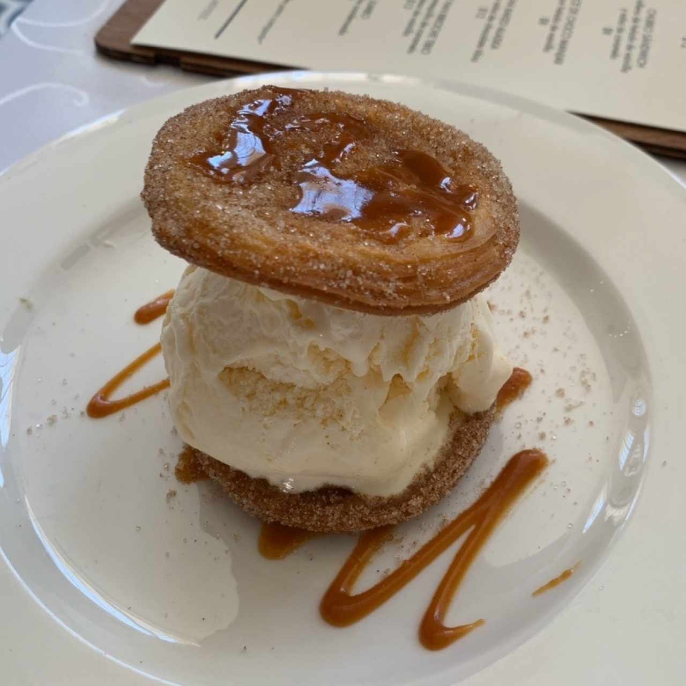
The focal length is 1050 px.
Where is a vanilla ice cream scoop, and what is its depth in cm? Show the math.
Position in the image: (321, 384)
Edges: (167, 367), (494, 398)
Size in the image = sqrt((494 - 167)^2 + (398 - 367)^2) = 328 px
True size ≈ 7.7 cm
Depth = focal length * true size / size in the image = 1050 * 7.7 / 328 = 24.6 cm
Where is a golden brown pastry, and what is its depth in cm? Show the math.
Position in the image: (331, 199)
Edges: (147, 166), (518, 235)
Size in the image = sqrt((518 - 147)^2 + (235 - 166)^2) = 377 px
True size ≈ 8.2 cm
Depth = focal length * true size / size in the image = 1050 * 8.2 / 377 = 22.8 cm
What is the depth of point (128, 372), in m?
0.293
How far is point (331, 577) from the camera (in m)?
0.251
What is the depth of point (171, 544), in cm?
25.6
